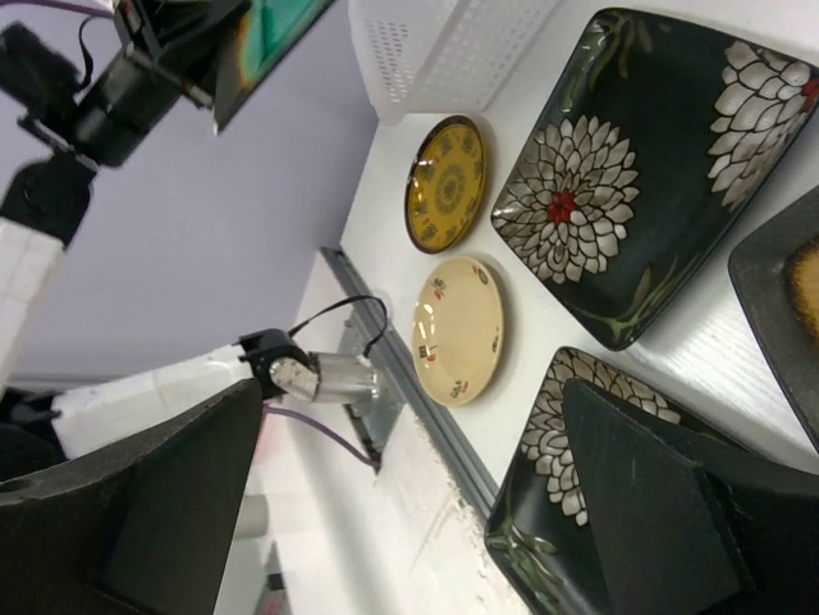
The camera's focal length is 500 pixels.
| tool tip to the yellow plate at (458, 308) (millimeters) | 373 |
